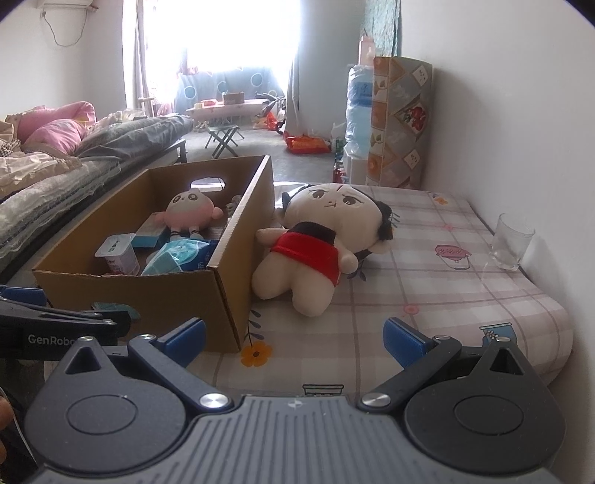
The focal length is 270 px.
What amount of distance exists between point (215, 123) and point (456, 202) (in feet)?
8.033

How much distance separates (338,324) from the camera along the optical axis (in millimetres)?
303

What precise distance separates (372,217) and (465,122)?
50.2cm

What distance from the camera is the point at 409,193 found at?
2.010ft

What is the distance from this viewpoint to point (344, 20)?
1815 millimetres

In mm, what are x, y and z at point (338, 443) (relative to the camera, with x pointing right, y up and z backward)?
(8, -36, -43)

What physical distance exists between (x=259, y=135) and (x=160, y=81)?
1620 millimetres

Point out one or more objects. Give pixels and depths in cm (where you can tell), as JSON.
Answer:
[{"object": "yogurt cup", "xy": [119, 253], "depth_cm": 35.0}, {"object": "wipes pack", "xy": [182, 251], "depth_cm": 35.4}, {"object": "pink plush toy", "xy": [191, 210], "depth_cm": 45.7}, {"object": "checked mattress", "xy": [427, 290], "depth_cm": 34.7}, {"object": "clear drinking glass", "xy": [511, 242]}, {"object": "open cardboard box", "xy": [160, 293], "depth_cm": 23.0}]

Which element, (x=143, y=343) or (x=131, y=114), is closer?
(x=143, y=343)

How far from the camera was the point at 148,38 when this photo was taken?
2.266 meters

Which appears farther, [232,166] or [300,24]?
[300,24]

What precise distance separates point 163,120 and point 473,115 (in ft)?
4.359

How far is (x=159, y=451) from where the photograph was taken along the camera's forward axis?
3.7 centimetres

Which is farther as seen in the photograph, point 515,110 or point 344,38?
point 344,38

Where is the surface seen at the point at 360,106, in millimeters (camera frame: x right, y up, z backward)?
(256, 595, -996)

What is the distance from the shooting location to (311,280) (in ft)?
1.003

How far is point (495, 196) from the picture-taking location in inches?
18.68

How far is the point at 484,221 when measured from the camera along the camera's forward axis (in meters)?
0.524
